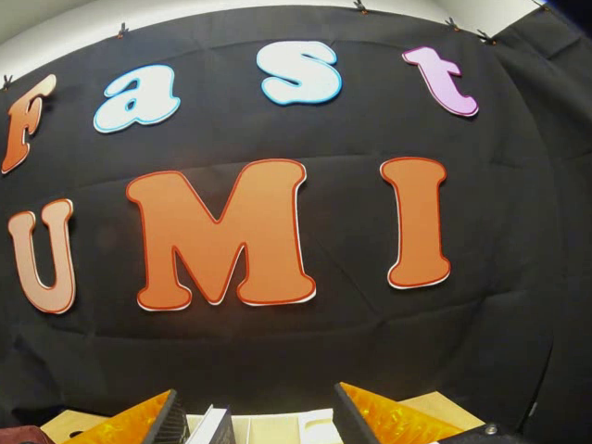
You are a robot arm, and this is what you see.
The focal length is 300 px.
Looking through the camera, the point at x=94, y=258 is about 529mm away.
In the real scene, the point at x=17, y=203 and the point at x=456, y=419 are separated by 1287mm, point to point.
From the viewpoint of this photo, the point at x=17, y=203 is 533mm away.
From the lens, the point at x=367, y=232 is about 559mm away.
Measured from the camera, the point at x=421, y=342 is 599mm away.
